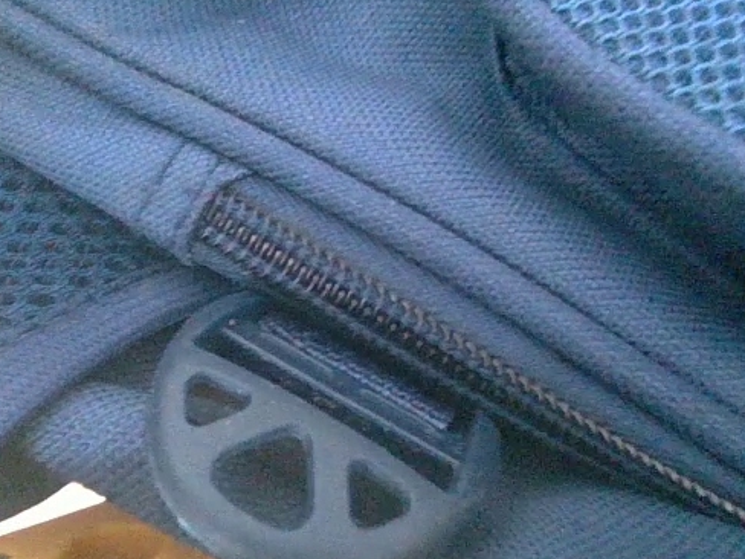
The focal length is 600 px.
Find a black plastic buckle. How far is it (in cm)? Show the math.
Pixel: (316, 487)
Opposite edges: (157, 385), (451, 540)
Apparent size = sqrt((451 - 157)^2 + (540 - 385)^2) = 332 px
Real size: about 3.4 cm
Distance from the camera = focal length * real size / apparent size = 600 * 3.4 / 332 = 6.1 cm
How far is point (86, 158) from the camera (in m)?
0.076
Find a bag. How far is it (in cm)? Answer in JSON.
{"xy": [504, 164], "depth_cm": 7.7}
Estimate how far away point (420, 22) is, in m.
0.082
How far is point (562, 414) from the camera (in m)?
0.072
